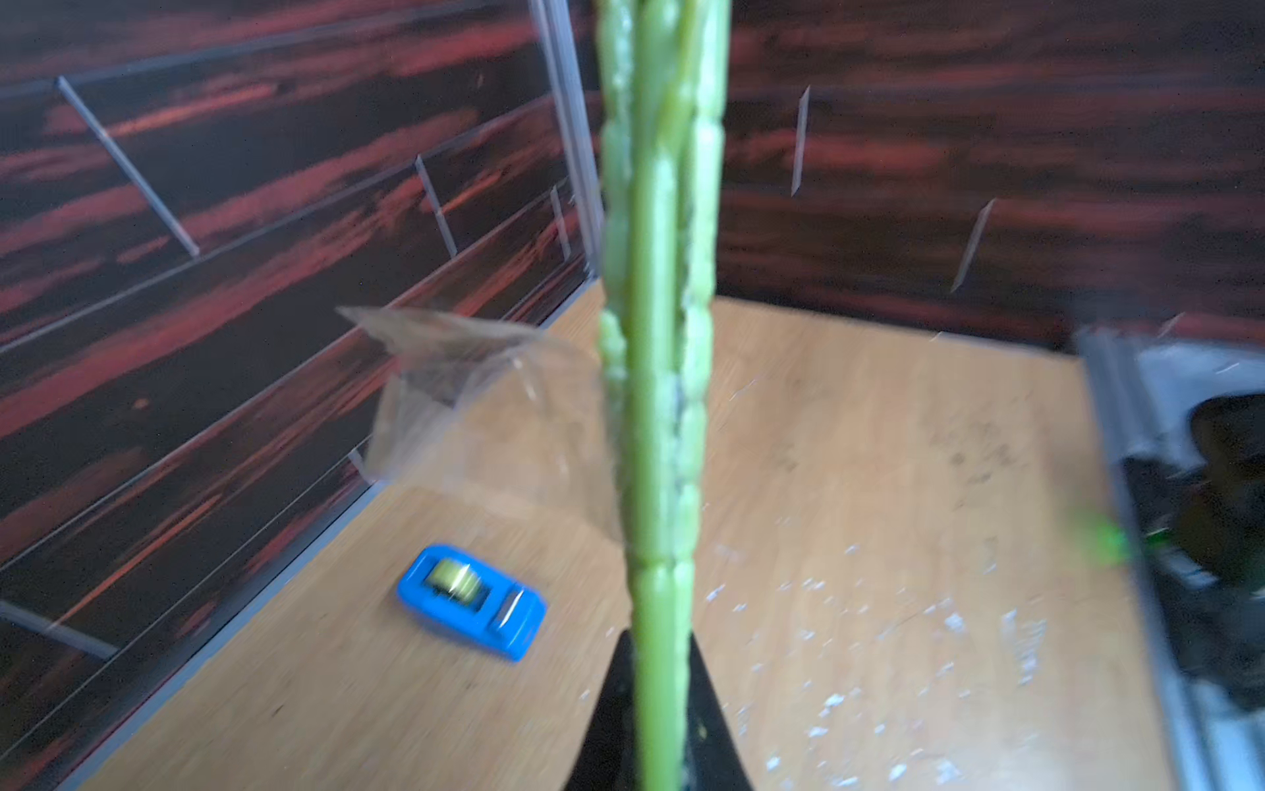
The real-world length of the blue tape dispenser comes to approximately 122 millimeters.
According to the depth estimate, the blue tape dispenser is 365 millimeters from the camera.
